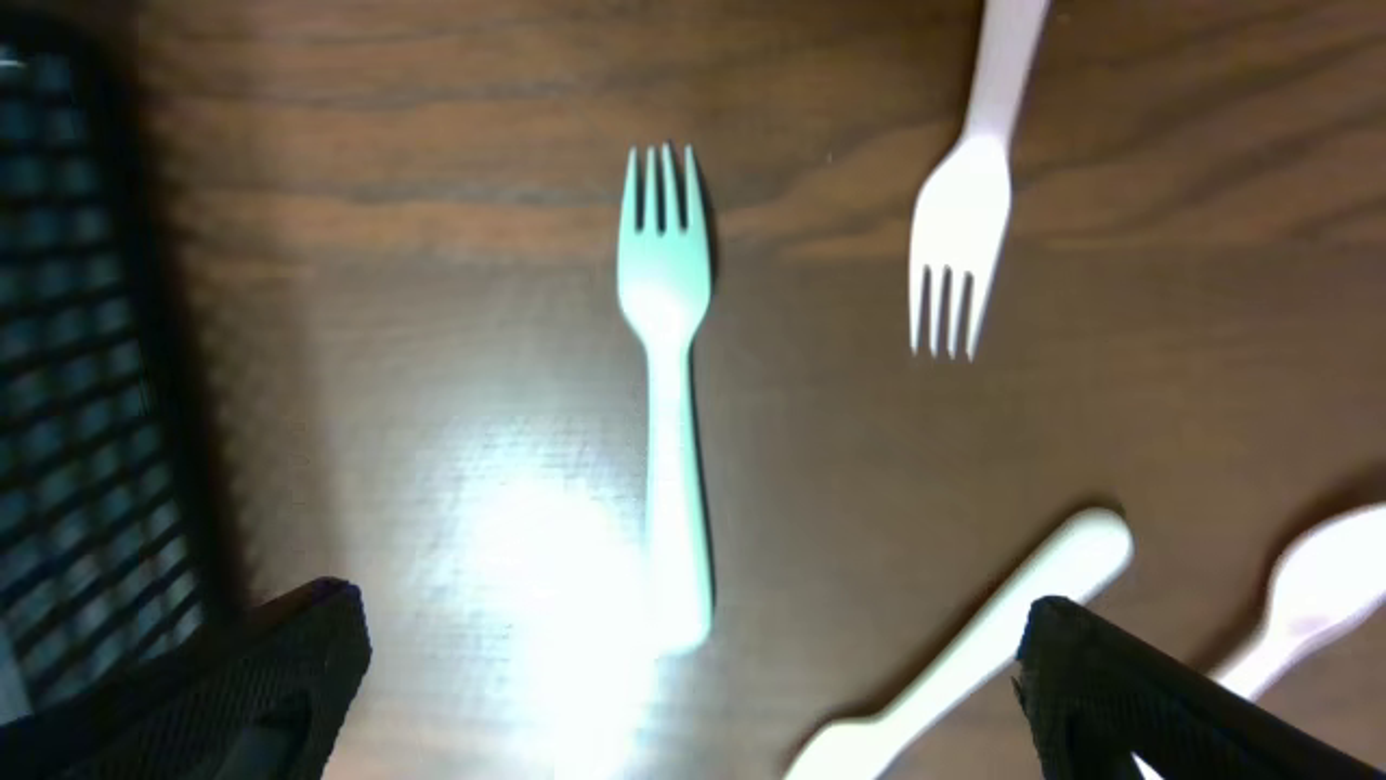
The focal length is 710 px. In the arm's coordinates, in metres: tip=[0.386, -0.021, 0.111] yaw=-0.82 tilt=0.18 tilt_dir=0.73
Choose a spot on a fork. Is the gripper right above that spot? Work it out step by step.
Fork: at (661, 248)
Spot straight below the gripper: (687, 400)
Offset right in the image ≈ -0.007 m
Offset up in the image ≈ 0.046 m
Image right, in the arm's axes = (cos(yaw), sin(yaw)) = (cos(-0.82), sin(-0.82)) = (0.682, -0.731)
Image up, in the arm's axes = (-sin(yaw), cos(yaw)) = (0.731, 0.682)
Move = offset right × image right + offset up × image up = -0.007 × (0.682, -0.731) + 0.046 × (0.731, 0.682) = (0.029, 0.036) m
Target = tip + move = (0.386, -0.021) + (0.029, 0.036) = (0.415, 0.015) m
Length of the move = √(0.029² + 0.036²) = 0.046 m
Lined up (within 0.02 m)? 0.046 ≥ 0.02, so no
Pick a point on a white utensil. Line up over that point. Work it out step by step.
White utensil: at (1079, 555)
Spot straight below the gripper: (687, 400)
Offset right in the image ≈ 0.127 m
Offset up in the image ≈ -0.050 m
Image right, in the arm's axes = (cos(yaw), sin(yaw)) = (cos(-0.82), sin(-0.82)) = (0.682, -0.731)
Image up, in the arm's axes = (-sin(yaw), cos(yaw)) = (0.731, 0.682)
Move = offset right × image right + offset up × image up = 0.127 × (0.682, -0.731) + (-0.050) × (0.731, 0.682) = (0.050, -0.127) m
Target = tip + move = (0.386, -0.021) + (0.050, -0.127) = (0.436, -0.148) m
Length of the move = √(0.050² + (-0.127)²) = 0.136 m
Lined up before moving (within 0.02 m)? 0.136 ≥ 0.02, so no
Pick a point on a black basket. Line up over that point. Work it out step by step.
Black basket: at (118, 581)
Spot straight below the gripper: (687, 400)
Offset right in the image ≈ -0.153 m
Offset up in the image ≈ -0.041 m
Image right, in the arm's axes = (cos(yaw), sin(yaw)) = (cos(-0.82), sin(-0.82)) = (0.682, -0.731)
Image up, in the arm's axes = (-sin(yaw), cos(yaw)) = (0.731, 0.682)
Move = offset right × image right + offset up × image up = -0.153 × (0.682, -0.731) + (-0.041) × (0.731, 0.682) = (-0.134, 0.084) m
Target = tip + move = (0.386, -0.021) + (-0.134, 0.084) = (0.252, 0.063) m
Length of the move = √((-0.134)² + 0.084²) = 0.158 m
Lined up before moving (within 0.02 m)? 0.158 ≥ 0.02, so no
